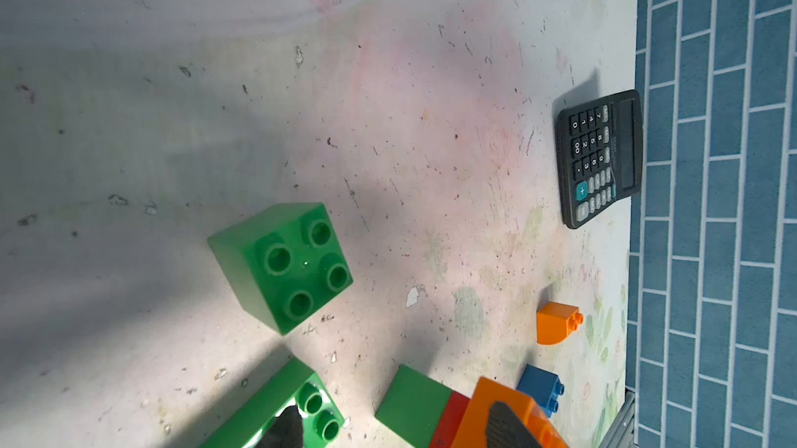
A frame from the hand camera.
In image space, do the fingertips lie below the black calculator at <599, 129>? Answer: Yep.
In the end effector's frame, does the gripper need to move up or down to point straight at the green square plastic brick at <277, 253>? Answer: Up.
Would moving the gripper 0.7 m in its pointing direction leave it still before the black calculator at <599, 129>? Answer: Nope.
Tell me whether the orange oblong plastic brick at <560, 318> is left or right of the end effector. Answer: Right.
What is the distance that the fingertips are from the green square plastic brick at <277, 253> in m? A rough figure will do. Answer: Approximately 0.06 m.
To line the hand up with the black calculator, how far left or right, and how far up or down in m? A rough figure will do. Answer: 0.22 m right, 0.01 m up.
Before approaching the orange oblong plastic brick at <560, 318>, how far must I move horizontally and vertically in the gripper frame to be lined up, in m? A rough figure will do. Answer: 0.15 m right, 0.13 m down.
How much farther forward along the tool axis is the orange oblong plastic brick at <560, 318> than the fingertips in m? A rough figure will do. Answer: Approximately 0.17 m.
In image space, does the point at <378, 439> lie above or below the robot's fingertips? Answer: Below.
